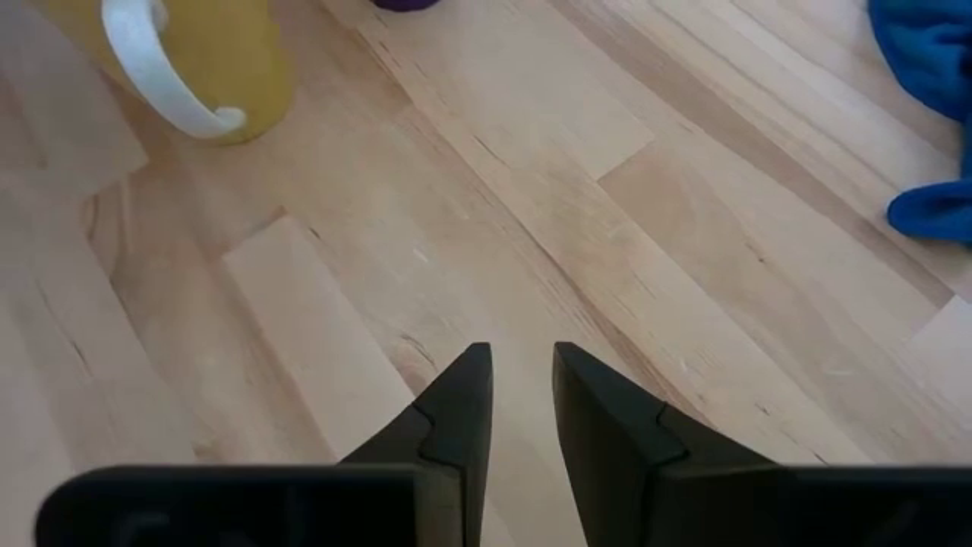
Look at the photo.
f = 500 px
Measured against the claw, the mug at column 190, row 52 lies left.
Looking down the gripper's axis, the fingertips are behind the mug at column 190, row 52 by 0.137 m.
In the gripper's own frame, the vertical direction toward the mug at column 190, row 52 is up.
